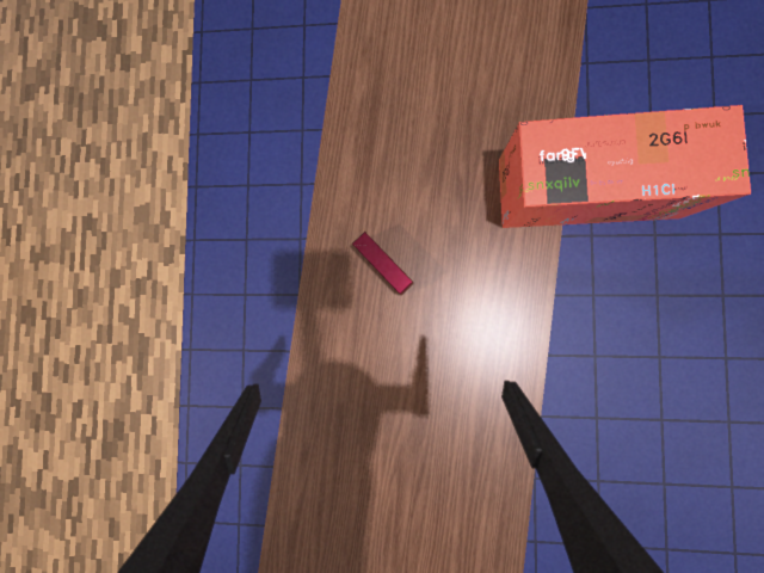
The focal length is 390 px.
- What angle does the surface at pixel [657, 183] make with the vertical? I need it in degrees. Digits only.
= 90
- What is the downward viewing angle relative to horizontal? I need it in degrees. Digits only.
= 84
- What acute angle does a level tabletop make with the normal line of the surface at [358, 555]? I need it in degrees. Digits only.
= 90
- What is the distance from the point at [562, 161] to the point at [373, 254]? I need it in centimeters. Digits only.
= 14.5
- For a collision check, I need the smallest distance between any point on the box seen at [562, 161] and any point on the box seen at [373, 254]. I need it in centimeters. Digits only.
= 8.6
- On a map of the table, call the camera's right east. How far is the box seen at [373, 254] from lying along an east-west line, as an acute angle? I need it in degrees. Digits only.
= 47
